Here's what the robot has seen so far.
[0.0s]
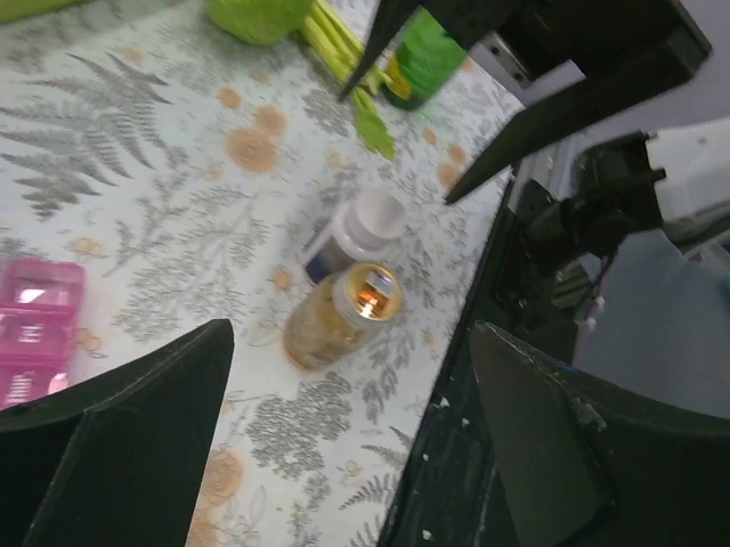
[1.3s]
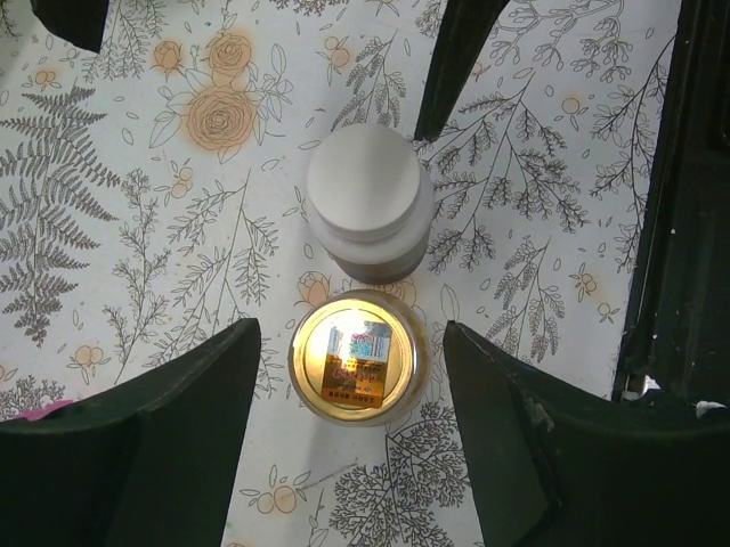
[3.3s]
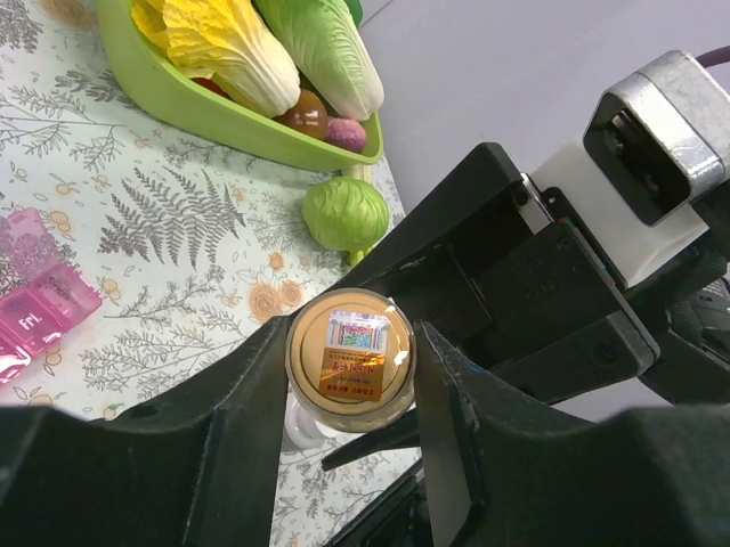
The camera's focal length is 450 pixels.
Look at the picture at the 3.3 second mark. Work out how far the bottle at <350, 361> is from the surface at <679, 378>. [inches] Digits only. 8.0
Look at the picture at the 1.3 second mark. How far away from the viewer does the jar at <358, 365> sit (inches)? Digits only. 5.1
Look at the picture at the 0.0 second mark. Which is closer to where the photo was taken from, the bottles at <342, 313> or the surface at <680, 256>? bottles at <342, 313>
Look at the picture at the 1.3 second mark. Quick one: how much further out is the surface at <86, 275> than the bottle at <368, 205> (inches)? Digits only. 4.1
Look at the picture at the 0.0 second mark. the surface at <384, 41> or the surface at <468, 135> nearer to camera surface at <384, 41>
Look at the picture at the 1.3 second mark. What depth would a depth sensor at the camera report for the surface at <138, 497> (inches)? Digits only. 2.7
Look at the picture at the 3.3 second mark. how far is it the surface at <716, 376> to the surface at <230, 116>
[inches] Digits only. 15.7
